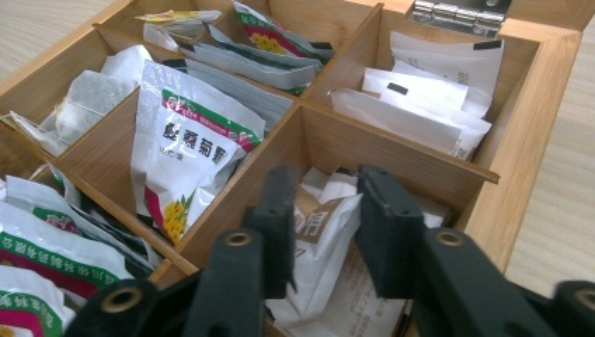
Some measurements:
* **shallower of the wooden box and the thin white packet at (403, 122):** the thin white packet
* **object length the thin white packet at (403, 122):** 4.7 centimetres
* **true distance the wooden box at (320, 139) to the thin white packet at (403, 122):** 3.5 centimetres
